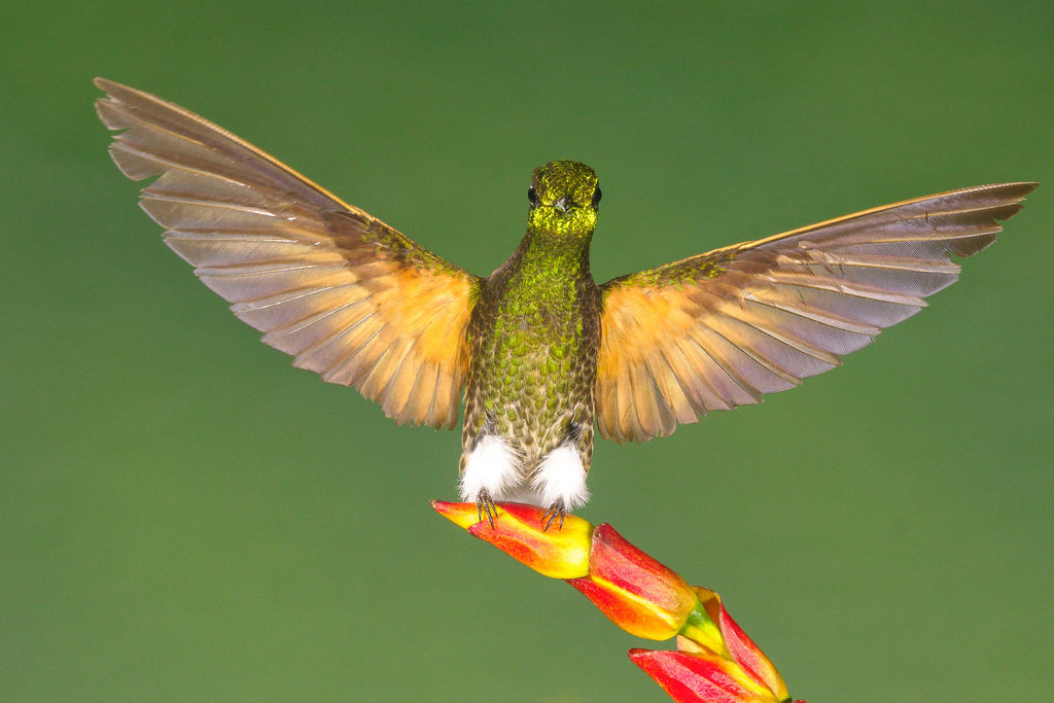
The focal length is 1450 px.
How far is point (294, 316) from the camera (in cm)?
22.1
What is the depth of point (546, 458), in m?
0.227
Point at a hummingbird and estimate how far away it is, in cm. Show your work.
Pixel: (531, 300)
Edge pixels: (165, 236), (923, 306)
Apparent size = √((923 - 165)² + (306 - 236)²) = 761 px
Real size ≈ 11.5 cm
Distance from the camera = focal length · real size / apparent size = 1450 · 11.5 / 761 = 21.9 cm
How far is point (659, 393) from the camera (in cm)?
23.2
